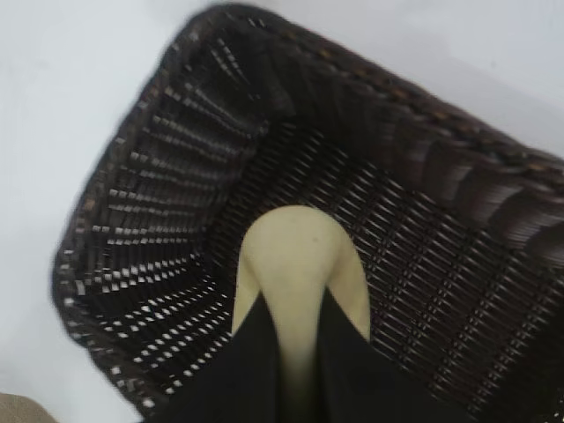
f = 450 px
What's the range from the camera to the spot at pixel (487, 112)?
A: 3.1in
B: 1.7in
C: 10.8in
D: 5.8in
C
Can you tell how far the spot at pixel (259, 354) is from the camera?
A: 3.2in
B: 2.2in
A
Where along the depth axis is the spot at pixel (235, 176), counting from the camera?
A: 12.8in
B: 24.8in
A
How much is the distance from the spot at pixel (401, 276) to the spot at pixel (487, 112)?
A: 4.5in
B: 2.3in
A
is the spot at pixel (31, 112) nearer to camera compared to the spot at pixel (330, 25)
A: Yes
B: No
B
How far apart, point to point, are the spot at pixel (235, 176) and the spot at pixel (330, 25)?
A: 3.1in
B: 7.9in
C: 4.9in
C
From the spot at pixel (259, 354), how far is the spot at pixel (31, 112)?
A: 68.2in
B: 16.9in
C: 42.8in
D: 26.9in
B
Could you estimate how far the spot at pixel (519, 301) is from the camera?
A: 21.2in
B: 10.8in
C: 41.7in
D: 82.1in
B
